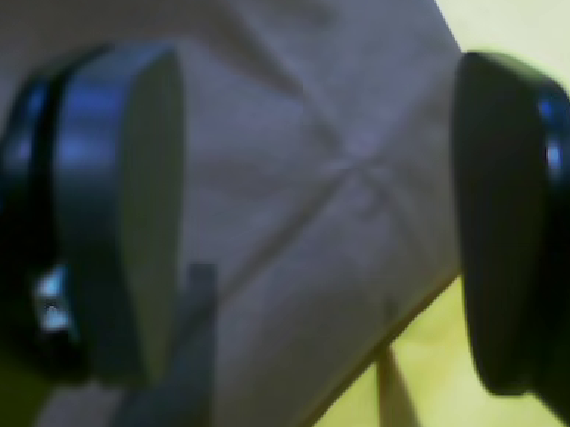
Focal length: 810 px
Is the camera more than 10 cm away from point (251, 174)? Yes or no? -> yes
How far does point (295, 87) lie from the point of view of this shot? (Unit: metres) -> about 0.211 m
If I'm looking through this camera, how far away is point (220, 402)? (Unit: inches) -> about 7.8 in
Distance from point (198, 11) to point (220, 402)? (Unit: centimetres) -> about 10.1 cm
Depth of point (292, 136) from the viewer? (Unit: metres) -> about 0.209 m
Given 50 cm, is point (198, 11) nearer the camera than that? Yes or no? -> yes
